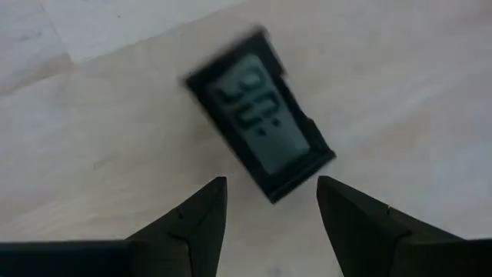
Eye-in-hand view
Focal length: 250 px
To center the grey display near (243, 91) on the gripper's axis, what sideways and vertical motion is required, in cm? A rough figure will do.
It needs 1 cm to the left and 4 cm up.
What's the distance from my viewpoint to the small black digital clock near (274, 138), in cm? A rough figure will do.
Close to 10 cm.
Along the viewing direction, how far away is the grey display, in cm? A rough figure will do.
It's about 9 cm away.
